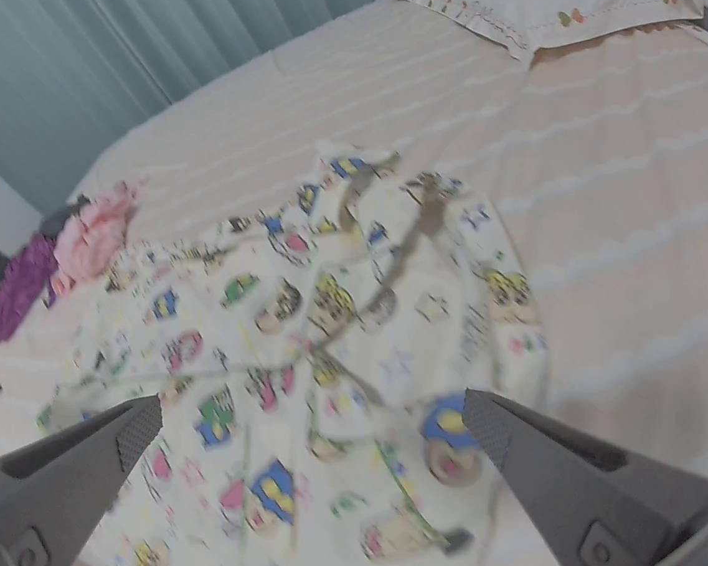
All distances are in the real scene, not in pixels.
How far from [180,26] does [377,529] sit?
178.5 centimetres

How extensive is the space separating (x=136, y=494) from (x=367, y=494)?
0.217 meters

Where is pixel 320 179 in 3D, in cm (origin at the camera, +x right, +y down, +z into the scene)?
(-3.4, -11.0, 33.0)

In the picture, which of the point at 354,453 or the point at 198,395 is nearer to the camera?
the point at 354,453

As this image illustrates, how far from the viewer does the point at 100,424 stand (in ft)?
0.196

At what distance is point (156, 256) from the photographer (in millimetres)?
416

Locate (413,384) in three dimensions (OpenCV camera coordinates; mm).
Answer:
(39, 66, 209)

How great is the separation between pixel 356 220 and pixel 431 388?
0.167 meters

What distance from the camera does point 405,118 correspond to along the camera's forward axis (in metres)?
0.393

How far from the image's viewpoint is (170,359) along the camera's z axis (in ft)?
0.996

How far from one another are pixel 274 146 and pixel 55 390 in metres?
0.521

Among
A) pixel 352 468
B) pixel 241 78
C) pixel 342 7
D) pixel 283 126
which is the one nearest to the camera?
pixel 352 468

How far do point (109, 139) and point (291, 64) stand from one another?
1.470m

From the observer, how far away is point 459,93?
38.1 cm

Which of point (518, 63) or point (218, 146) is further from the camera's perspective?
point (218, 146)

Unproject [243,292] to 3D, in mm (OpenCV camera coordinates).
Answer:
(-113, 12, 319)

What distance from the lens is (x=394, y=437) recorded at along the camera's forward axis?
0.586 feet

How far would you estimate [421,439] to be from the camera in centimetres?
16.8

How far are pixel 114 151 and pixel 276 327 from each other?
4.733ft

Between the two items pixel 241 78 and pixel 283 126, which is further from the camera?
pixel 241 78

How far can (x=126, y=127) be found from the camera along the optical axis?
1.410 metres

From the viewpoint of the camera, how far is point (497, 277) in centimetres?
23.0

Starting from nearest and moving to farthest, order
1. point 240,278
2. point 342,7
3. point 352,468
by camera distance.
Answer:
point 352,468, point 240,278, point 342,7
